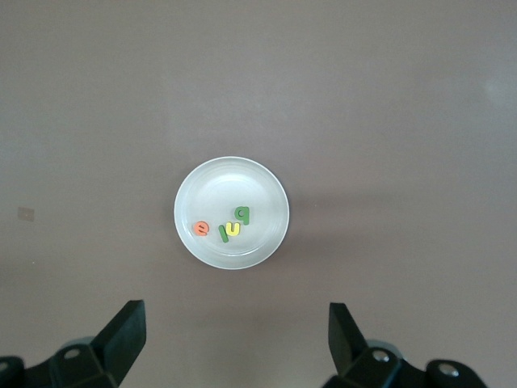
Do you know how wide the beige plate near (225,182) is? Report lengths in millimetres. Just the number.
198
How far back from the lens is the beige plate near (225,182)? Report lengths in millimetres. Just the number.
550
